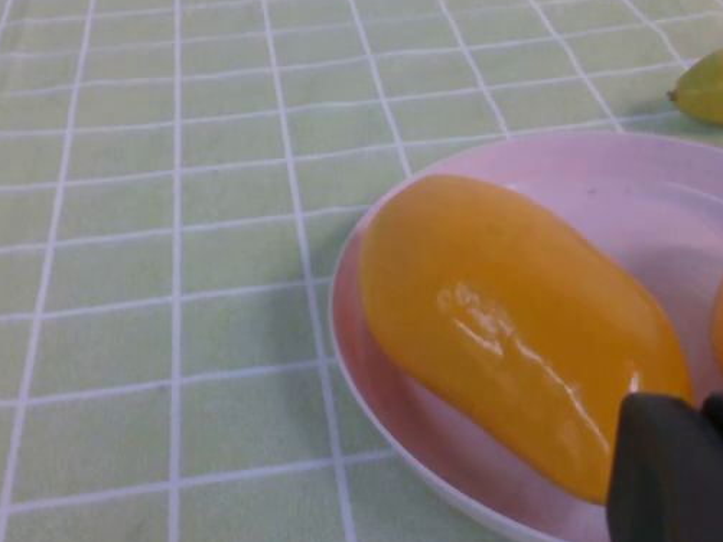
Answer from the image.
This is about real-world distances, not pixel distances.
- how far is it pixel <51, 434> to pixel <175, 182>
Reply in plain English.
- About 132 mm, straight-line.
- how far is it pixel <550, 310> to pixel <134, 199>
Reply in plain English.
- About 199 mm, straight-line.
- how far is it pixel <437, 10> to pixel <62, 291>
Reply in plain English.
- About 262 mm, straight-line.
